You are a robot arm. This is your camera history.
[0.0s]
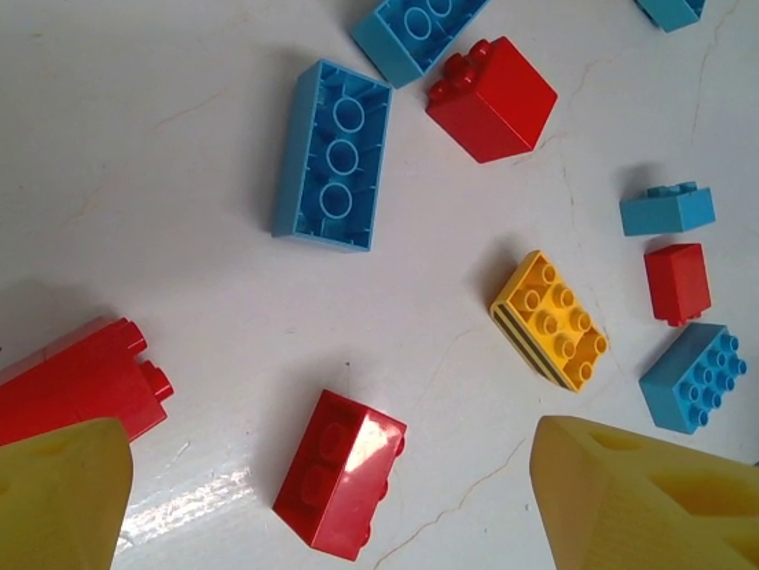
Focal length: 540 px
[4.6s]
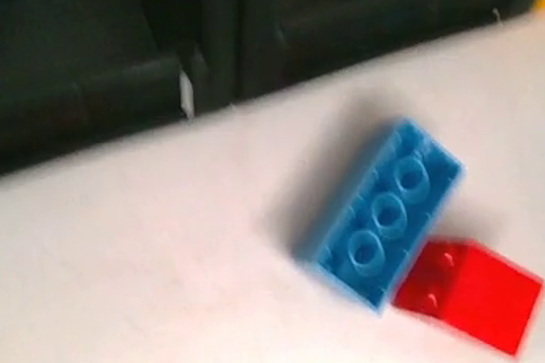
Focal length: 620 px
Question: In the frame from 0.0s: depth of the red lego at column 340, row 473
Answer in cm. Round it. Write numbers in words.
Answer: Eighteen centimetres.

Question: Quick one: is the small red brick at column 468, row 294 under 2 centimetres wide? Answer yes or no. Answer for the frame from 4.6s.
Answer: No.

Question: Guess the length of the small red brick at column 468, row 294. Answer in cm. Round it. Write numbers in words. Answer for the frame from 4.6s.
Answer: Five centimetres.

